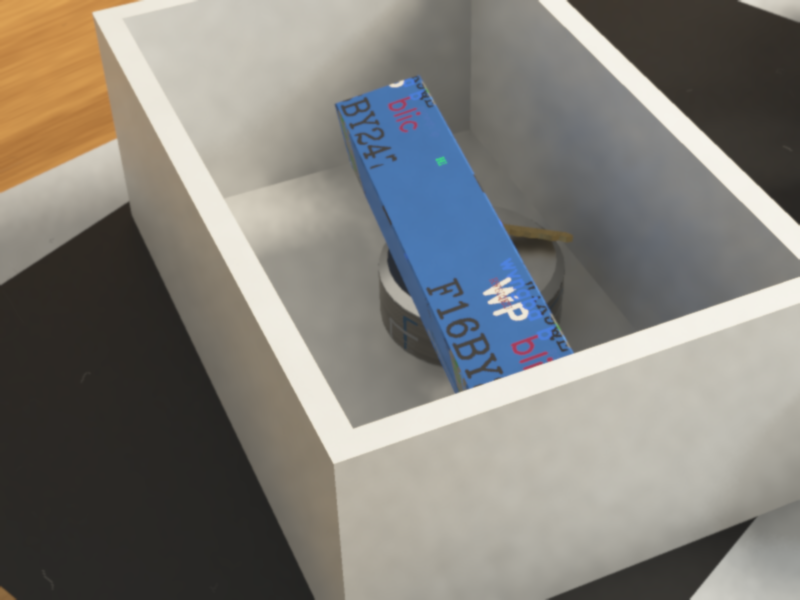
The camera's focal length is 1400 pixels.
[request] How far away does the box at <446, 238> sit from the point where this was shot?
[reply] 22.6 inches.
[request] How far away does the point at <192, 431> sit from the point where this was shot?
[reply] 24.1 inches.
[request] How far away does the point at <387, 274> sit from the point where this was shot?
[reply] 24.8 inches.
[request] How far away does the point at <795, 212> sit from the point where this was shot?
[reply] 28.1 inches.
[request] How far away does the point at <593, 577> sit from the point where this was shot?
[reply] 21.5 inches.
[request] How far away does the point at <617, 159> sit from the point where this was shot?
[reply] 24.2 inches.
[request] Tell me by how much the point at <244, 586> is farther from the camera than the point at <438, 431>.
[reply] 4.0 inches.
